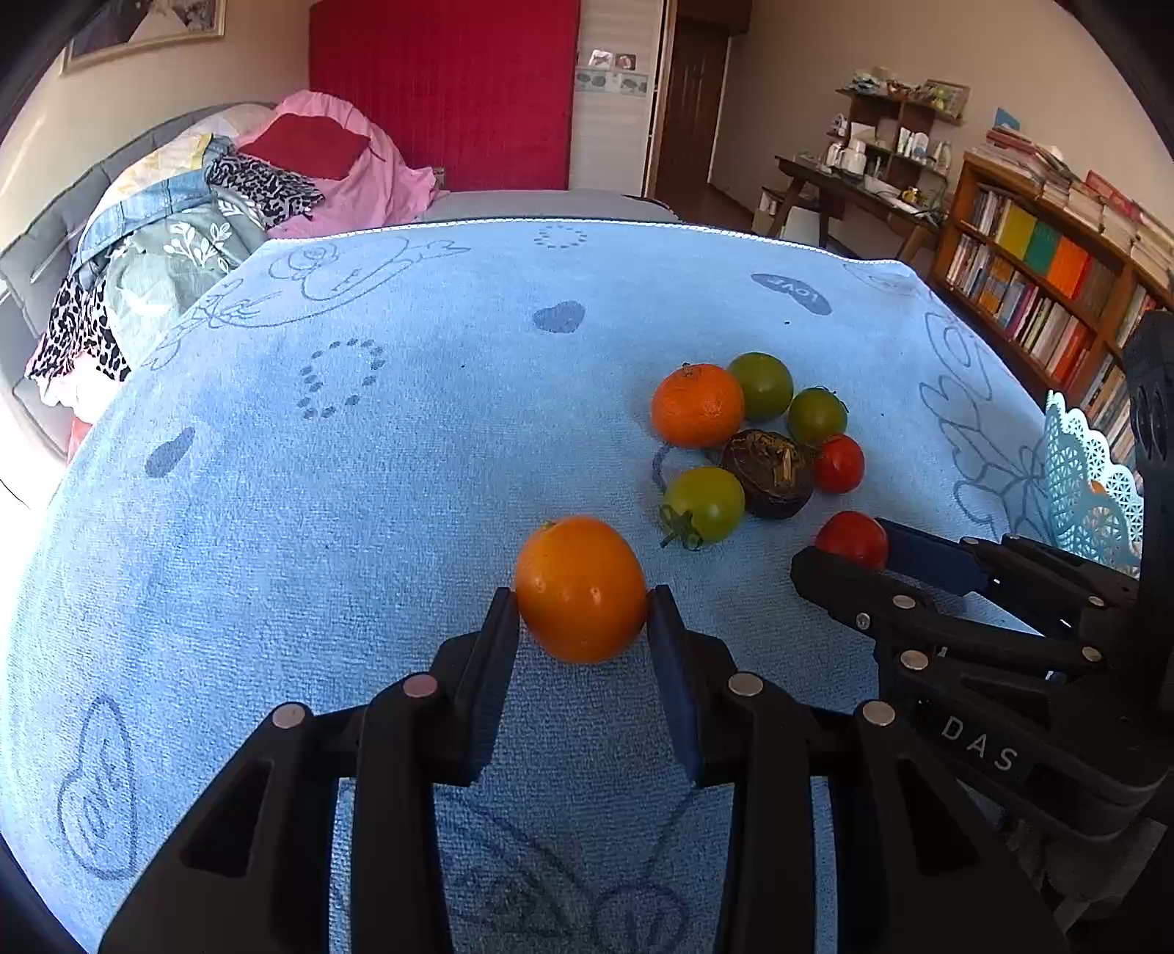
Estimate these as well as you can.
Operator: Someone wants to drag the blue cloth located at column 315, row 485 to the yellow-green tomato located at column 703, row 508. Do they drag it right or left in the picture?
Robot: right
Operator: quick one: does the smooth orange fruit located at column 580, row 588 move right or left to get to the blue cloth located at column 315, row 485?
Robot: left
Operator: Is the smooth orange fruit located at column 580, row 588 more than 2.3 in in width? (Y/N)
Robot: N
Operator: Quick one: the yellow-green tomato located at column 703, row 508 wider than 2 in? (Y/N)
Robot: N
